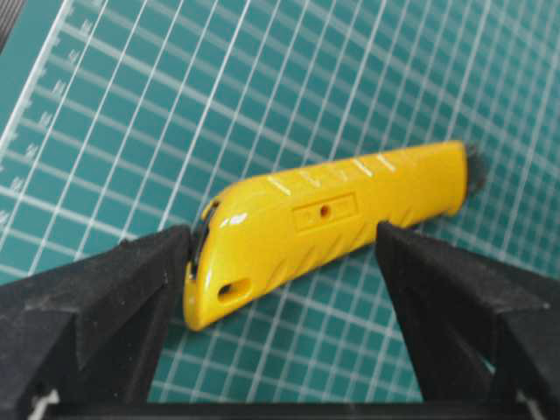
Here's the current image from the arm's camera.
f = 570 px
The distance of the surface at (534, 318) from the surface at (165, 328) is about 8.3 centimeters.
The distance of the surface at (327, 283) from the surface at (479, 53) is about 11.4 centimeters.
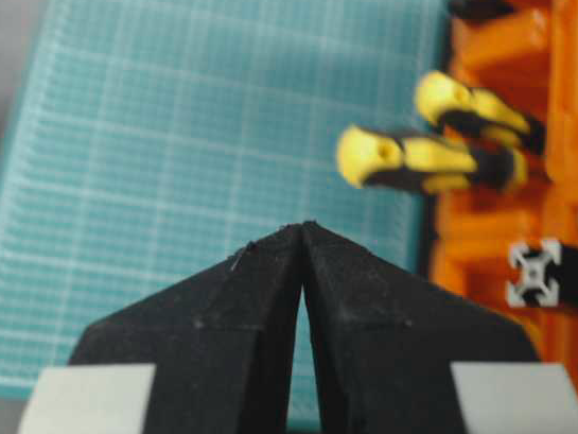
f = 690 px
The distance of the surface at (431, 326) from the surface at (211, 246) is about 38.7 centimeters.
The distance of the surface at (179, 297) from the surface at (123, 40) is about 42.4 centimeters.
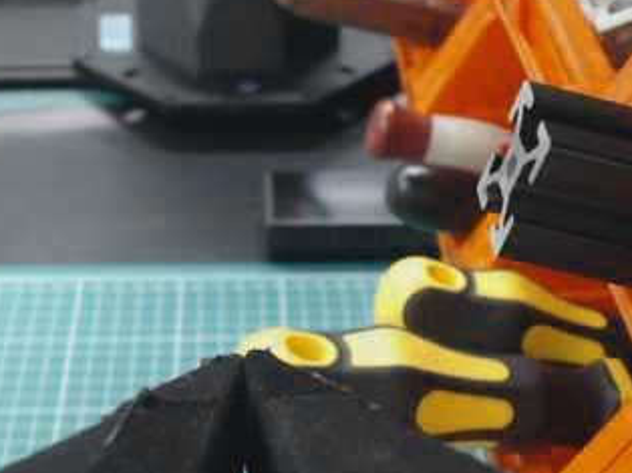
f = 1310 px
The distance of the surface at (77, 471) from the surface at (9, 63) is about 73.2 centimeters.
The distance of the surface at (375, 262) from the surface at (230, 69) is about 17.7 centimeters.
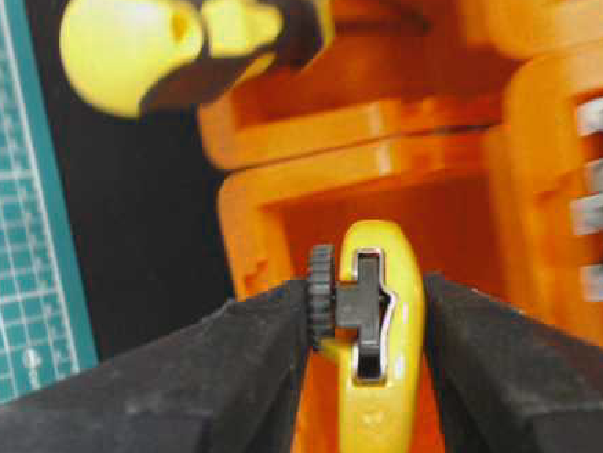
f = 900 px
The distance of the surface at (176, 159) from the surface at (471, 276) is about 14.8 centimeters.
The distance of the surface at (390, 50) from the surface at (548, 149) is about 19.4 centimeters.
